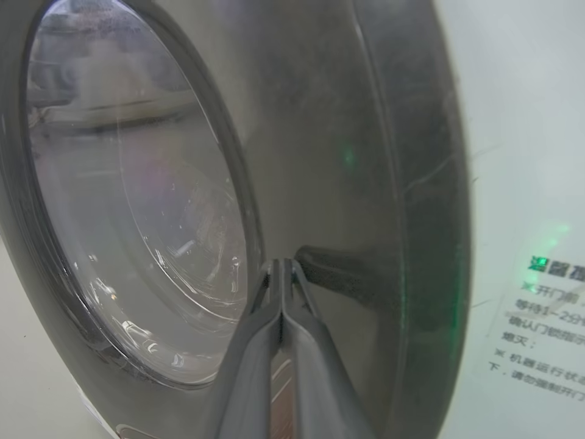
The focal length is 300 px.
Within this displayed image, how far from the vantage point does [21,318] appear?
0.762 meters

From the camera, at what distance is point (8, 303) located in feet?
2.679

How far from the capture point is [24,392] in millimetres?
555

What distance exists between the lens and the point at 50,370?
61.4 cm

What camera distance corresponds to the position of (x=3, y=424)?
0.491m
